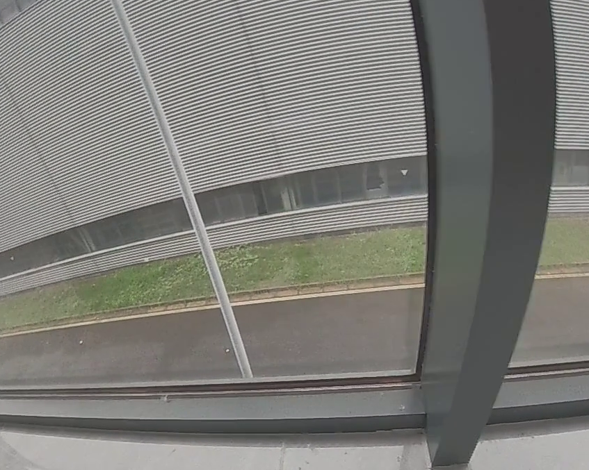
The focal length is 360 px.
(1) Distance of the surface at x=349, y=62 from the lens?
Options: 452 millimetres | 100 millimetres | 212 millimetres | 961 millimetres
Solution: 452 millimetres
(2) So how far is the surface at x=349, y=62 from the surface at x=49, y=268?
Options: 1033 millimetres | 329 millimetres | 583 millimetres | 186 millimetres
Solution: 583 millimetres
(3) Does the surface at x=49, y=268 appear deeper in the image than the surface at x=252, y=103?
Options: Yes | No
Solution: Yes
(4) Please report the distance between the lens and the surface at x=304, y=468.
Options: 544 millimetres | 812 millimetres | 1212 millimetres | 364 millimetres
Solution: 544 millimetres
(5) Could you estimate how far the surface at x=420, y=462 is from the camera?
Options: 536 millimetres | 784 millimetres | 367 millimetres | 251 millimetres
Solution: 536 millimetres
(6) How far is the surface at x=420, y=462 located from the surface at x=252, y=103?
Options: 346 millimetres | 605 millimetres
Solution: 605 millimetres
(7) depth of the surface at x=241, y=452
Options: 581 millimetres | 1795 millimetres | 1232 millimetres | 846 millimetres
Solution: 581 millimetres
